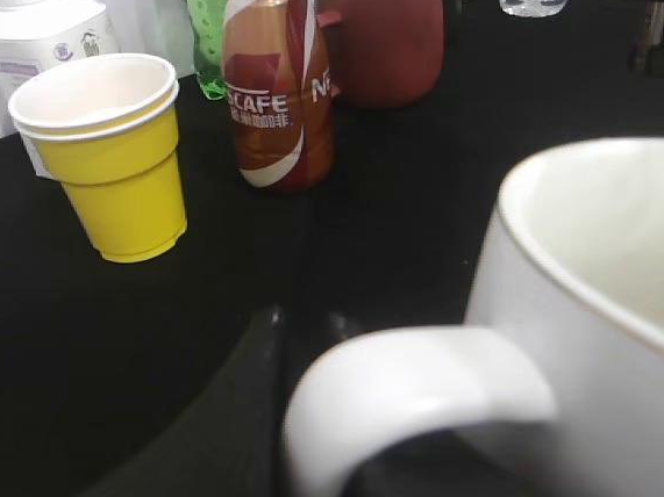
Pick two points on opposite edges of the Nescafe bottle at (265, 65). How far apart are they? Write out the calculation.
Actual size ≈ 5.4 cm
Endpoints: (221, 65), (329, 65)
Size in pixels = 329 − 221 = 108 px
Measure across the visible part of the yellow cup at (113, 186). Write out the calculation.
Actual size ≈ 10.0 cm
Endpoints: (85, 58), (130, 262)
Size in pixels = √((130 − 85)² + (262 − 58)²) = 209 px
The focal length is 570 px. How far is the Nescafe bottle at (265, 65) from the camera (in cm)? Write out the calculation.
Depth = focal length × actual size ÷ size in pixels = 570 × 5.4 ÷ 108 = 28.5 cm
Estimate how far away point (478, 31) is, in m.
0.462
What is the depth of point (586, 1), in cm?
48.8
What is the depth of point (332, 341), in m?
0.220
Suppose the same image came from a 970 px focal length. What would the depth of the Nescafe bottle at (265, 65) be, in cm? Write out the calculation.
Depth = focal length × actual size ÷ size in pixels = 970 × 5.4 ÷ 108 = 48.5 cm
